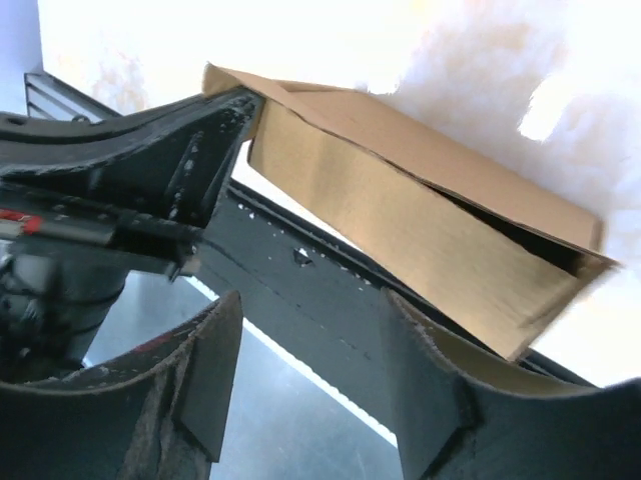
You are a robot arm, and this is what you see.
Prompt: How long is the cardboard physically? Round it. Use a full sentence.
Response: The length of the cardboard is about 18 cm.

